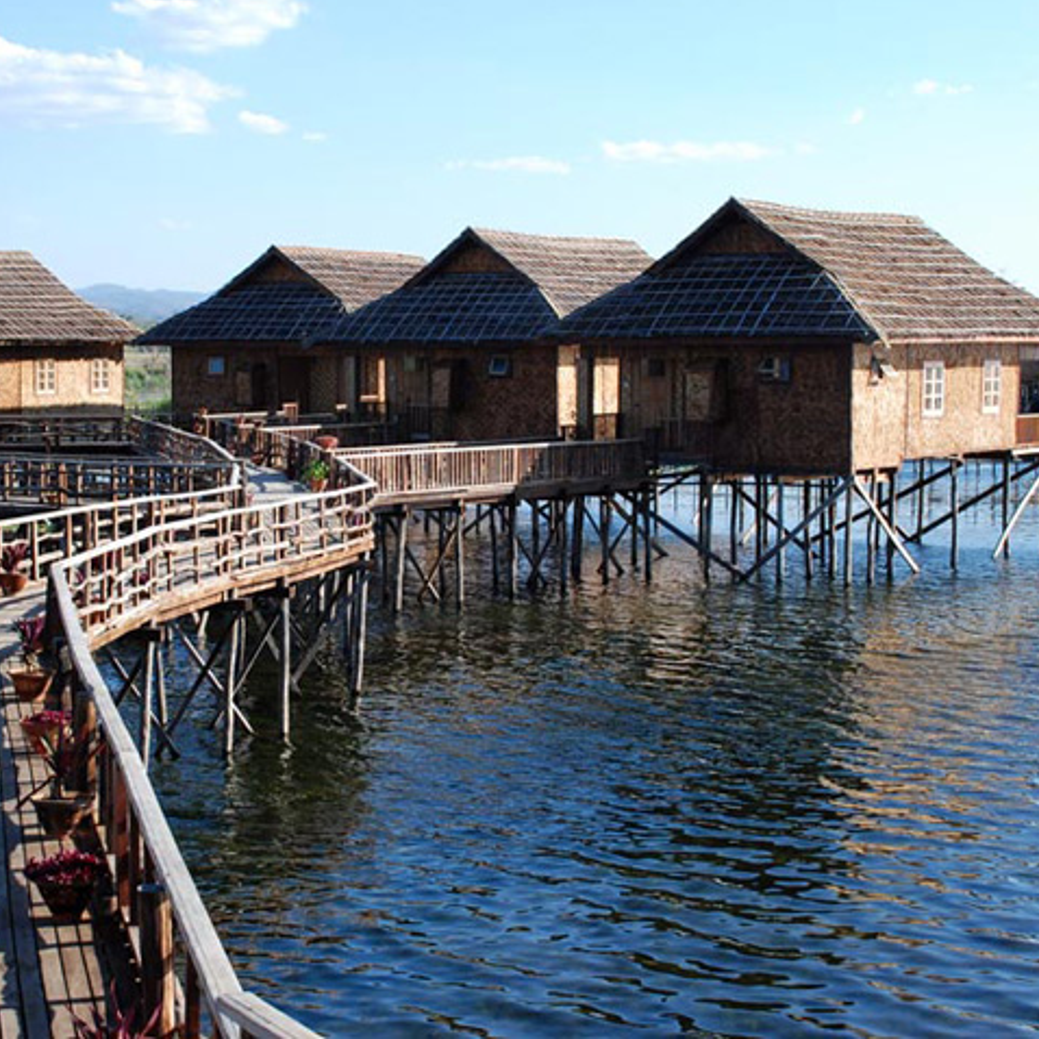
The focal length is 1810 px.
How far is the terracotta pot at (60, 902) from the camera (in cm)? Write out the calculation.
Edge pixels: (35, 889), (93, 890)
Real span ≈ 37.2 cm
Span in the image = √((93 − 35)² + (890 − 889)²) = 58 px
Distance from the camera = focal length × real span / span in the image = 1810 × 37.2 / 58 = 1160.9 cm
